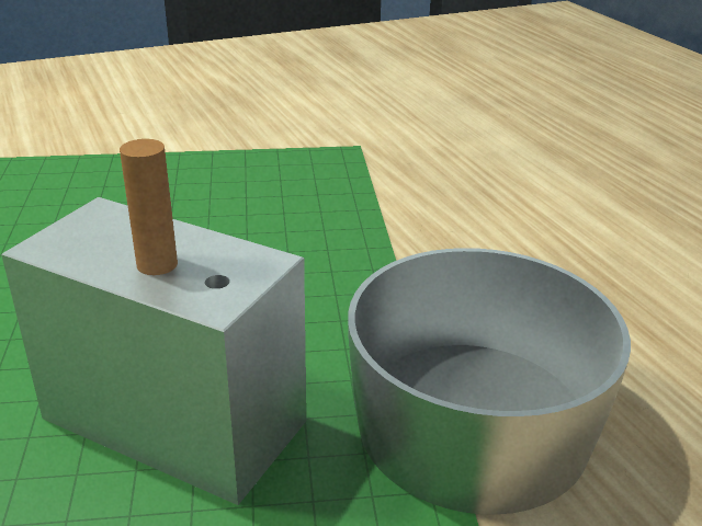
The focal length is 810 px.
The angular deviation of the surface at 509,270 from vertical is 3°.
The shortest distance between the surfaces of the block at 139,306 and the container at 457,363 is 1.5 centimetres.
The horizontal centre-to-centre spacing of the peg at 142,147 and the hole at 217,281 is 2.3 centimetres.
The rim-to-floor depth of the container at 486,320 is 4.4 centimetres.
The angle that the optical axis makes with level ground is 32°.
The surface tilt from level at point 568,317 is 85°.
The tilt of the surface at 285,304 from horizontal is 90°.
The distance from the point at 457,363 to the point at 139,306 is 14.1 centimetres.
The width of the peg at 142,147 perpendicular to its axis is 1.3 centimetres.
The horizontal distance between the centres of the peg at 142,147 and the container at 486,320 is 11.1 centimetres.
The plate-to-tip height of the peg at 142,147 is 4.1 centimetres.
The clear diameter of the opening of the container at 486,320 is 9.3 centimetres.
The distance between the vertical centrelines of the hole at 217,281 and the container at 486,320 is 9.2 centimetres.
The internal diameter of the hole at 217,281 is 0.8 centimetres.
